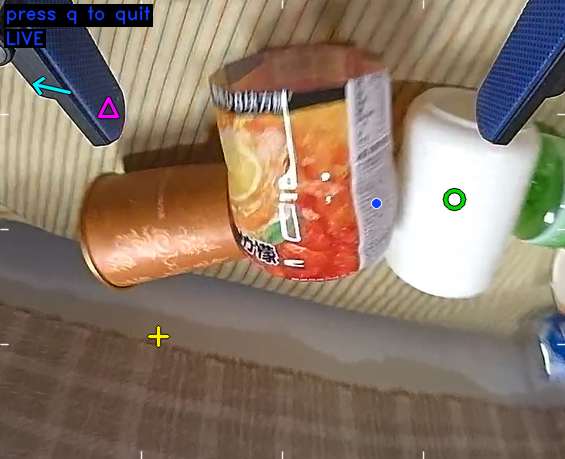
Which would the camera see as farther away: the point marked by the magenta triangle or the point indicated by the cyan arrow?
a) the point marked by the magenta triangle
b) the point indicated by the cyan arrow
a) the point marked by the magenta triangle
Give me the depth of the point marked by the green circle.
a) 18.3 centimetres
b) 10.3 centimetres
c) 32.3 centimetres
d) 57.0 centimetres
a) 18.3 centimetres
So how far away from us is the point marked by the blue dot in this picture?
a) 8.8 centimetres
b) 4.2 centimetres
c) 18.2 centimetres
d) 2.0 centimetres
c) 18.2 centimetres
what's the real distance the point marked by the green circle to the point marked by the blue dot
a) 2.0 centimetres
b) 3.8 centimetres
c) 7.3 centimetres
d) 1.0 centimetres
b) 3.8 centimetres
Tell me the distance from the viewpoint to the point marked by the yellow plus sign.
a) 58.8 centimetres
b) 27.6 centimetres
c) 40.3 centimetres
b) 27.6 centimetres
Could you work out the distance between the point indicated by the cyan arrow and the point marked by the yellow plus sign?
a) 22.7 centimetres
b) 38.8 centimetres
a) 22.7 centimetres
